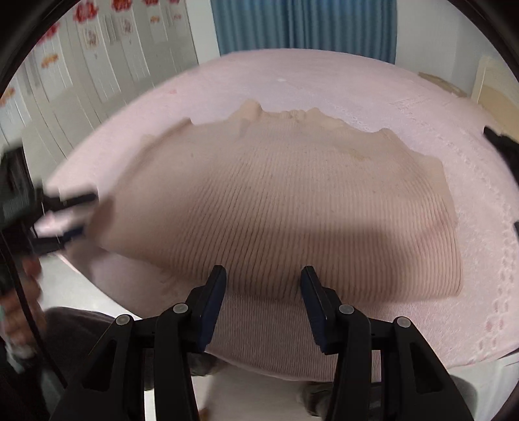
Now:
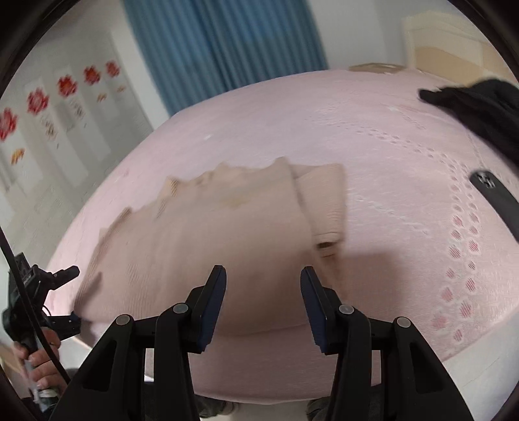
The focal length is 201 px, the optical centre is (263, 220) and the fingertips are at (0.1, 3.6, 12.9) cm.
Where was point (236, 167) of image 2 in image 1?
[335, 118]
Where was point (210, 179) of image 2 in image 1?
[305, 119]
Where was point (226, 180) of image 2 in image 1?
[326, 126]
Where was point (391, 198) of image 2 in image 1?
[469, 209]
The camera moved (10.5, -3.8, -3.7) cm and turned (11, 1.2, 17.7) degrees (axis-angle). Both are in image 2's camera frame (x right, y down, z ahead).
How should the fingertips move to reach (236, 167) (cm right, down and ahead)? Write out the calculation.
In image 1: (335, 118)
Lens distortion: large, but it has little effect on this depth
Corrected for the turn = (335, 118) rotated by (-11, -1.2, -17.7) degrees = (299, 148)
Shift in x = 299 - 236 = 63 px
Pixels from centre = 299 - 263 = 36 px
Depth = (focal length × move right - pixels from centre × move ahead) / shift = (201 × 10.5 - 36 × (-3.7)) / 63 = (2110.5 - (-133.2)) / 63 = 2243.7 / 63 = 35.6 cm
Right of the camera ≈ -4.8 cm
Down from the camera ≈ -9.7 cm
Offset = (right, down, depth) - fingertips = (-4.8, -9.7, 35.6) - (0.1, 3.6, 12.9) = (-4.9, -13.3, 22.7) cm
Would closing now pinch that exact spot? no
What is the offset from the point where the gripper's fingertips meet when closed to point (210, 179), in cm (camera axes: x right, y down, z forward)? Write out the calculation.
In image 1: (305, 119)
Lens distortion: large, but it has little effect on this depth
Corrected for the turn = (305, 119) rotated by (-11, -1.2, -17.7) degrees = (273, 157)
Shift in x = 273 - 210 = 63 px
Pixels from centre = 273 - 263 = 10 px
Depth = (focal length × move right - pixels from centre × move ahead) / shift = (201 × 10.5 - 10 × (-3.7)) / 63 = (2110.5 - (-37)) / 63 = 2147.5 / 63 = 34.1 cm
Right of the camera ≈ -9.3 cm
Down from the camera ≈ -7.2 cm
Offset = (right, down, depth) - fingertips = (-9.3, -7.2, 34.1) - (0.1, 3.6, 12.9) = (-9.4, -10.8, 21.2) cm
Would closing now pinch that exact spot? no
